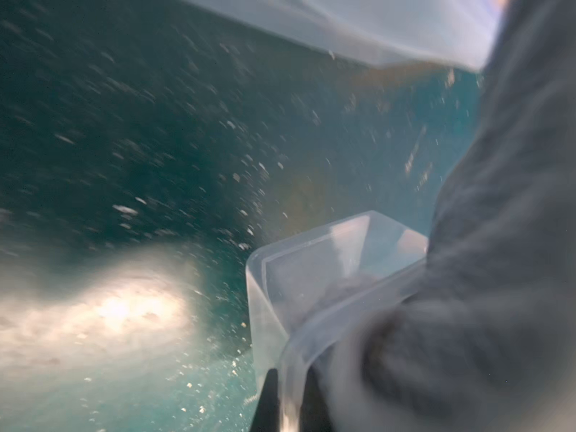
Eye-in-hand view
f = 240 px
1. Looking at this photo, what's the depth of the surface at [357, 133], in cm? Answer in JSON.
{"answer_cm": 19.7}
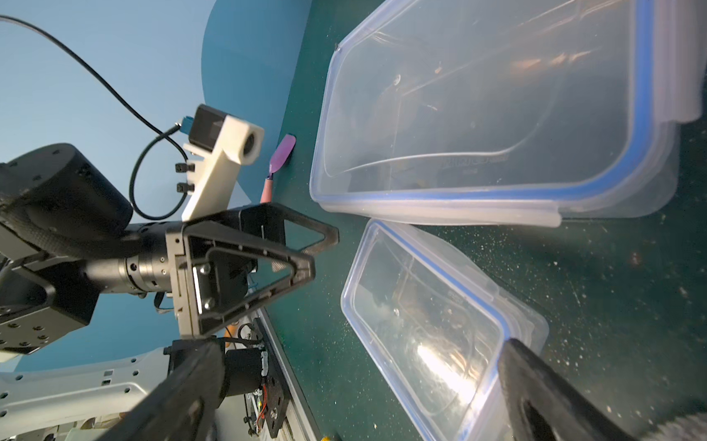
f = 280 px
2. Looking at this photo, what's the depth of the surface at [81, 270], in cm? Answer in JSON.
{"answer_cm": 22.5}
